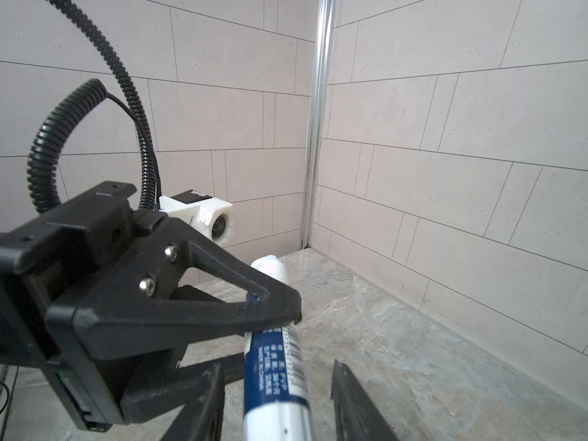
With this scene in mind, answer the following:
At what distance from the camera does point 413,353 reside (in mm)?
472

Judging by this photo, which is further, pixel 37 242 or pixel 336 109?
pixel 336 109

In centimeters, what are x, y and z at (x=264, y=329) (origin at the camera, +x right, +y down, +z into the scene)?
(-1.3, 4.4, 10.2)

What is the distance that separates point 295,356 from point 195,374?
0.05m

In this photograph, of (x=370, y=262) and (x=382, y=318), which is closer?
(x=382, y=318)

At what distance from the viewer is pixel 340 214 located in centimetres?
76.8

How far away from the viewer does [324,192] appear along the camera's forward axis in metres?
0.81

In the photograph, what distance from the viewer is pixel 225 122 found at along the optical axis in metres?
0.62

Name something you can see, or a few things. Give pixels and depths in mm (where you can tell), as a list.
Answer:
- marbled desk (414, 363): 452 mm
- looped corrugated cable (63, 126)
- metal corner strip (315, 133): 772 mm
- glue stick (273, 376): 87 mm

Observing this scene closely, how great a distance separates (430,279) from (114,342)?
63.9cm

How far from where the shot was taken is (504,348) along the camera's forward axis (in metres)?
0.49

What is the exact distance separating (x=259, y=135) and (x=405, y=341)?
57.8 centimetres

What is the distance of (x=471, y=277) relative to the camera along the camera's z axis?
0.53m

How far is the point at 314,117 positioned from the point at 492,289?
58.6 cm

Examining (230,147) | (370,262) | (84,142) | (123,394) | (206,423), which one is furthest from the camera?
(370,262)

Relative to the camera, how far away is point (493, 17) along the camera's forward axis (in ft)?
1.51

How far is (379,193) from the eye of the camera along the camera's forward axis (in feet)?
2.16

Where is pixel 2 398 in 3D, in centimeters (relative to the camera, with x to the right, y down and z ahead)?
(-43.1, 24.4, 31.8)
